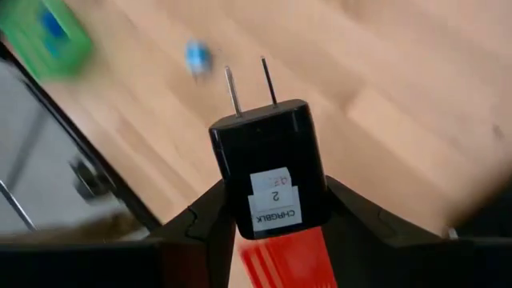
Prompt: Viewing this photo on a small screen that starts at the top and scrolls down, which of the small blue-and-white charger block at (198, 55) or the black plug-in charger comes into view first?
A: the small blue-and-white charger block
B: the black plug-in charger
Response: A: the small blue-and-white charger block

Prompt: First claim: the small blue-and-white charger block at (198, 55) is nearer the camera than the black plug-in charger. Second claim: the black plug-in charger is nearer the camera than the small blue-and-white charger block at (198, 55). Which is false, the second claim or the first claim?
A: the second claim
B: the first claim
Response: B: the first claim

